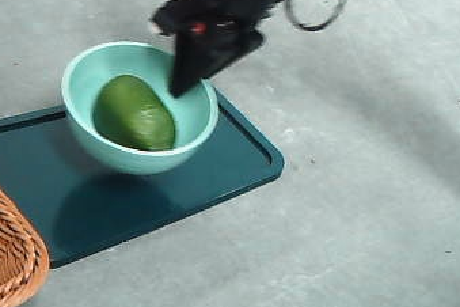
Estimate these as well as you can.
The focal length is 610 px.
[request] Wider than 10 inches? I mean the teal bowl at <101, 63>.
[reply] No.
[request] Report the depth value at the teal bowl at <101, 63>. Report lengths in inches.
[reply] 20.3 inches.
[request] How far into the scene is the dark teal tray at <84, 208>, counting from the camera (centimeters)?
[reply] 50.2 centimeters.
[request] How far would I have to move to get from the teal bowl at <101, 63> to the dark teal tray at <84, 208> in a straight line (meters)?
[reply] 0.123 meters.
